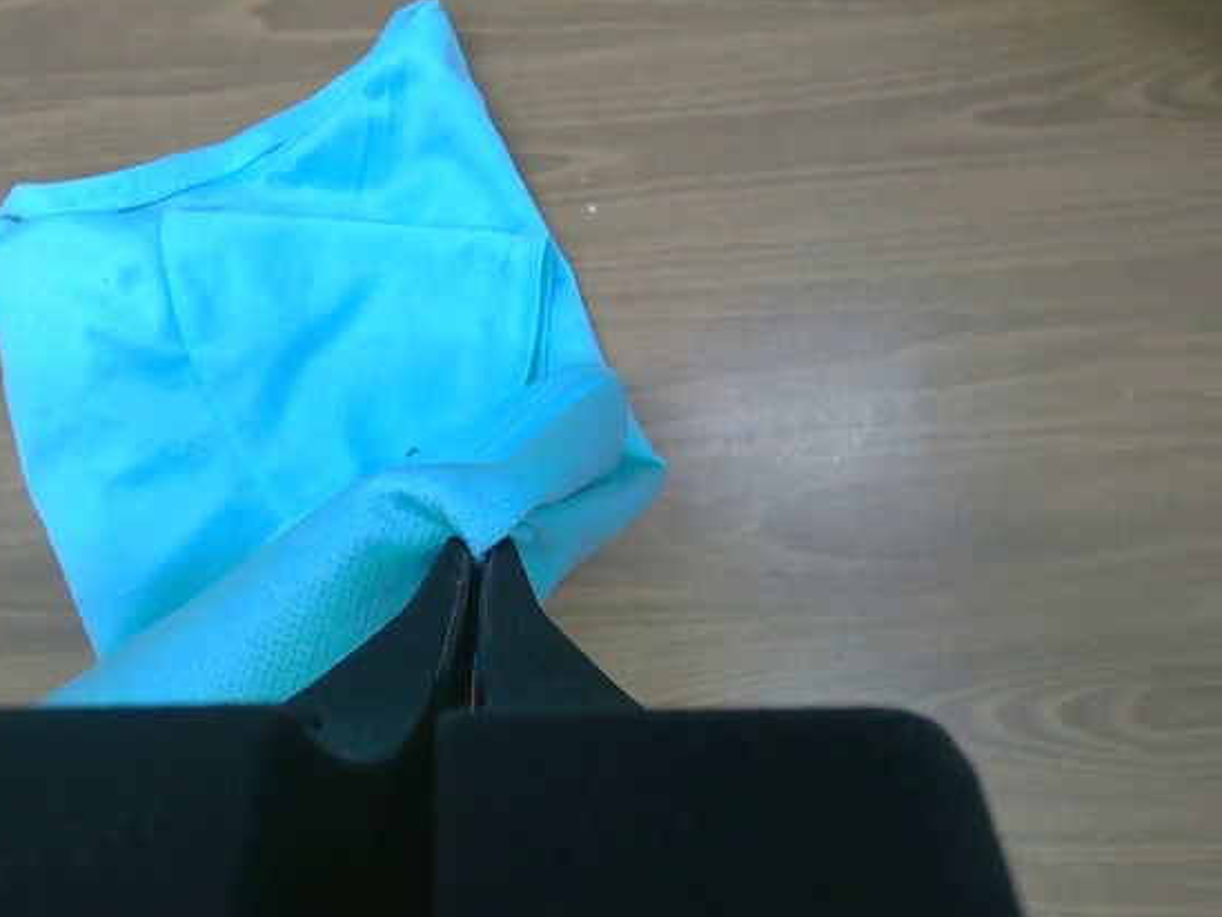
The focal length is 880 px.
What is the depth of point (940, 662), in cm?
29.8
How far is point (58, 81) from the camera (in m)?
0.35
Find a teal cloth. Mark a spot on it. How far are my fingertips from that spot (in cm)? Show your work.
Where the fingertips would meet: at (480, 559), depth ≈ 14.9 cm
Teal cloth: at (299, 350), depth ≈ 31.8 cm
Ahead = object depth − fingertip depth = 31.8 − 14.9 = 16.9 cm
Right of the fingertips ≈ -7.3 cm
Down from the fingertips ≈ -5.3 cm
Distance = √(ahead² + right² + down²) = √(16.9² + (-7.3)² + (-5.3)²) = 19.2 cm
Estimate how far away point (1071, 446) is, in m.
0.30
